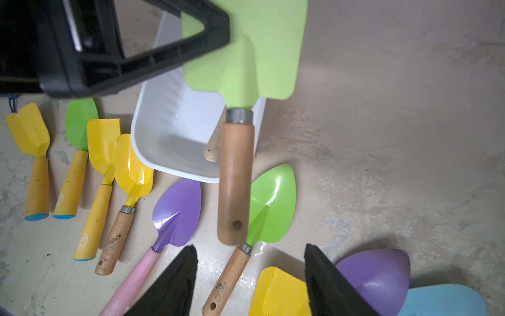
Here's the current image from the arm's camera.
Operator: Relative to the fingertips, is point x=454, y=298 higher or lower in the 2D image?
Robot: lower
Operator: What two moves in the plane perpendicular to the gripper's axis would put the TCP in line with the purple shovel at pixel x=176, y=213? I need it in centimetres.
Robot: 11.2 centimetres to the left, then 10.4 centimetres down
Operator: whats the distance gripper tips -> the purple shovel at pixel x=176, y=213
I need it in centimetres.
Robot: 20.9 centimetres
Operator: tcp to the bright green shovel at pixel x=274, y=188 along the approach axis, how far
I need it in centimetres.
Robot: 14.0 centimetres
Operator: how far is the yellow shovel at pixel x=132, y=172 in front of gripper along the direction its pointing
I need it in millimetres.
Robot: 174 millimetres
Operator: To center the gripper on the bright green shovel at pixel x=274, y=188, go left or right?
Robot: right
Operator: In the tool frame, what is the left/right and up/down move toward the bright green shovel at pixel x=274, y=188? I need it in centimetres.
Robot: 3.3 centimetres to the right, then 5.9 centimetres down
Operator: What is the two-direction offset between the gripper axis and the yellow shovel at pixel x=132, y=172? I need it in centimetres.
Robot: 18.5 centimetres to the left, then 5.7 centimetres down
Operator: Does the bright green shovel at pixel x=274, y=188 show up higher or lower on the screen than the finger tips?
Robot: higher
